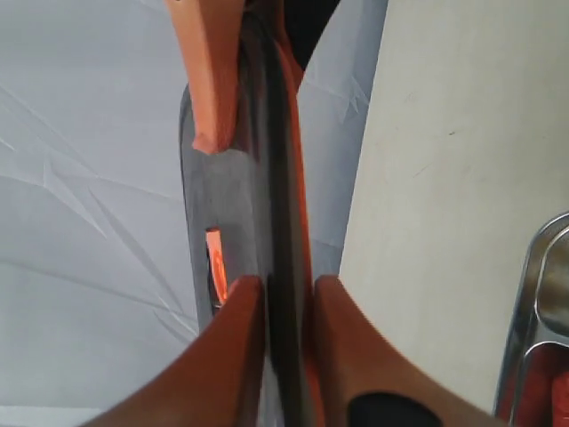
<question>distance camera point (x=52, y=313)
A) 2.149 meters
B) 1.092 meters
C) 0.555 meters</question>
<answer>C)</answer>
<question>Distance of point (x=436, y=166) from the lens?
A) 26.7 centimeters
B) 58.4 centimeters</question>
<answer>B)</answer>
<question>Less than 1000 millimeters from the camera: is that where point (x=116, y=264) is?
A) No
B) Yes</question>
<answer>B)</answer>
